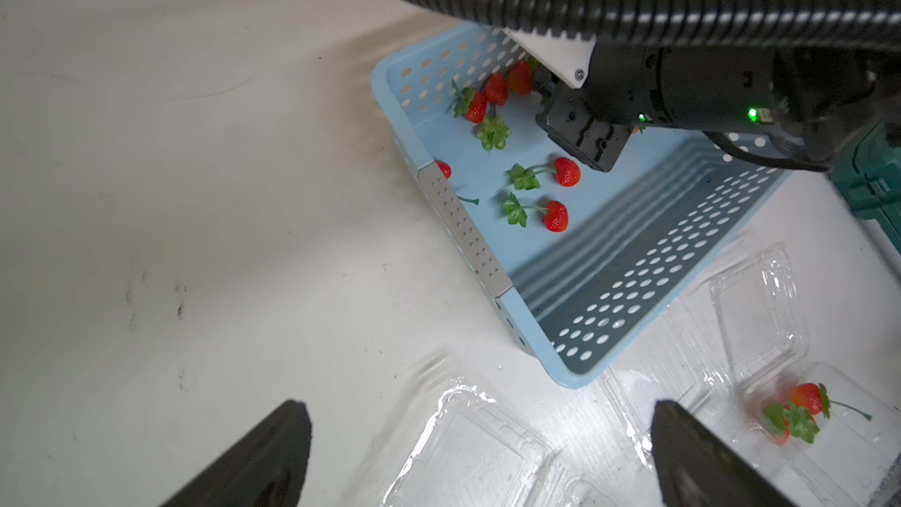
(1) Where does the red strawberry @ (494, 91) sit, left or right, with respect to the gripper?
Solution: Right.
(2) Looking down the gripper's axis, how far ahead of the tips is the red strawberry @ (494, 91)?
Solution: 24.8cm.
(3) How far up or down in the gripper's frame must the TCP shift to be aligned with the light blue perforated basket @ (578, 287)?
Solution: 9.2cm down.
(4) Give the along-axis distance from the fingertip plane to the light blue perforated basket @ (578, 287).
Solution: 17.4cm.
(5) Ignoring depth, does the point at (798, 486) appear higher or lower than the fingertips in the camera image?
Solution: Lower.
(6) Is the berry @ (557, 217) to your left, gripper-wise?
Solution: Nope.
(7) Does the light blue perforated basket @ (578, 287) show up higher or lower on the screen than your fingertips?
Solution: Higher.
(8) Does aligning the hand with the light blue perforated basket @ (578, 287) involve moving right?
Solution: Yep.
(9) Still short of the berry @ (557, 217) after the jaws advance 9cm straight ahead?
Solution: Yep.
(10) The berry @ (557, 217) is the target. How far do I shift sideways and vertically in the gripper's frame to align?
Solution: 6.3cm right, 4.2cm down.
